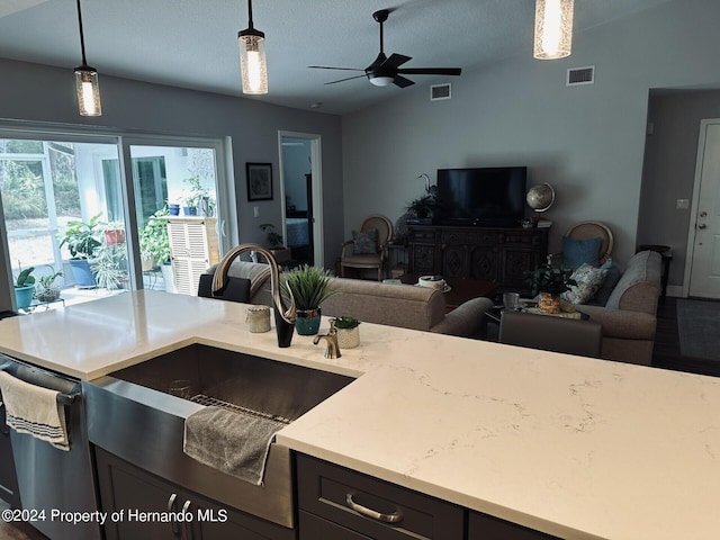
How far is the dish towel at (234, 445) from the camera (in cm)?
130.5
